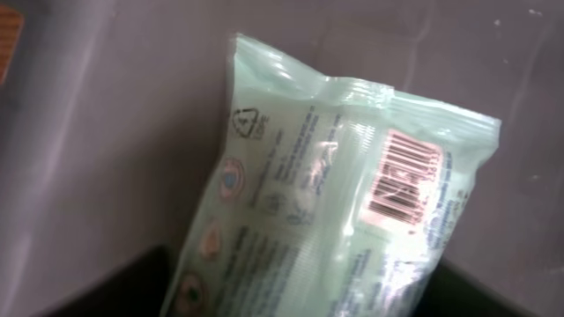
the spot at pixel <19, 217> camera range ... 11.3cm
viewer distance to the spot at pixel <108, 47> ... 11.5cm
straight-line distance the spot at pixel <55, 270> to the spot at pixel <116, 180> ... 4.4cm
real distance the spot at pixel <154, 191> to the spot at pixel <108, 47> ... 6.2cm
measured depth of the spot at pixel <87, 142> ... 11.4cm
